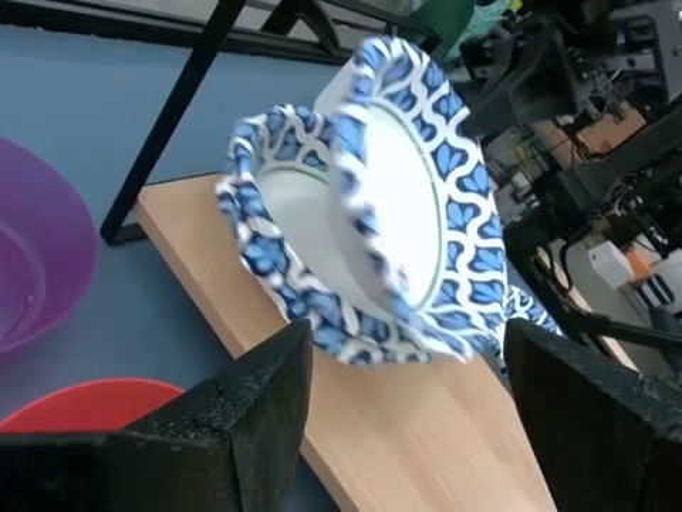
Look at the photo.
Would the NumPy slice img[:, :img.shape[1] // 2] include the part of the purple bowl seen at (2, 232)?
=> yes
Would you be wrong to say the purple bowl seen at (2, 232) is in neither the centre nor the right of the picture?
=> no
